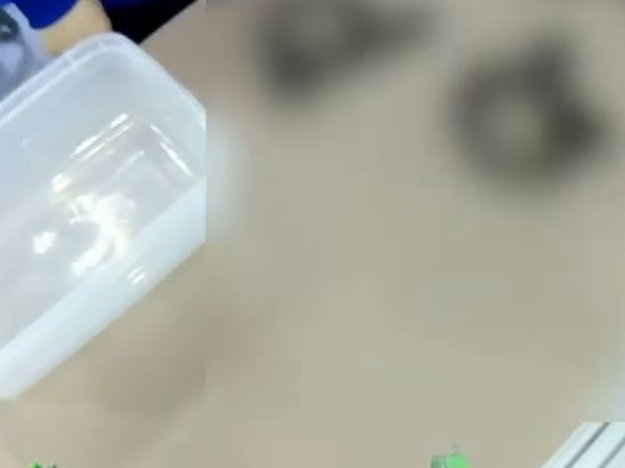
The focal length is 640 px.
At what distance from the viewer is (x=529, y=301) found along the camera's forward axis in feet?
1.798

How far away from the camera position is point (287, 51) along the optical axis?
67.0 centimetres

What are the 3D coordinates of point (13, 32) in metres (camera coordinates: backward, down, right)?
(-1.929, -0.711, -0.988)

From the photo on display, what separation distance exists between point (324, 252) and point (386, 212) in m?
0.069

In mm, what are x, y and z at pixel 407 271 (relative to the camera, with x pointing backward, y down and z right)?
(-567, 33, 85)

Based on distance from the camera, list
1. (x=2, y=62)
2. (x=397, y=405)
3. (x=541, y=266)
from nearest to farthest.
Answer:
(x=397, y=405)
(x=541, y=266)
(x=2, y=62)

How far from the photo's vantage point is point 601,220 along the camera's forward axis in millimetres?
573

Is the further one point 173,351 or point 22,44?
point 22,44

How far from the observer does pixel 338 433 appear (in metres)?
0.516

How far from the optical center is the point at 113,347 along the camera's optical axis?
1.832ft

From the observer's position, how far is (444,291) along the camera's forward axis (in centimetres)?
55.7

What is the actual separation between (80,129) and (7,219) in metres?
0.118

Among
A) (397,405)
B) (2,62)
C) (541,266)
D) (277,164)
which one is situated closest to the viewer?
(397,405)

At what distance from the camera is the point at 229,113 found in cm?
64.6

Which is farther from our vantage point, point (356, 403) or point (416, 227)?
point (416, 227)

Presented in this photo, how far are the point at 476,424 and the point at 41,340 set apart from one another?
1.200 feet

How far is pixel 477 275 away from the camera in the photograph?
0.561m

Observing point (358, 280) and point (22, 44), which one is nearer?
point (358, 280)

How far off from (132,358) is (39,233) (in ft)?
0.551

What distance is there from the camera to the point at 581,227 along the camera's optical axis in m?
0.572

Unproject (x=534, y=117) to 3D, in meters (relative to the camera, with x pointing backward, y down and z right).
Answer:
(-0.619, -0.122, 0.226)

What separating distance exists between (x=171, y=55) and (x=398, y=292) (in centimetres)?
36.3

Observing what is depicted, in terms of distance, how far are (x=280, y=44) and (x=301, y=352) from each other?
0.336 meters
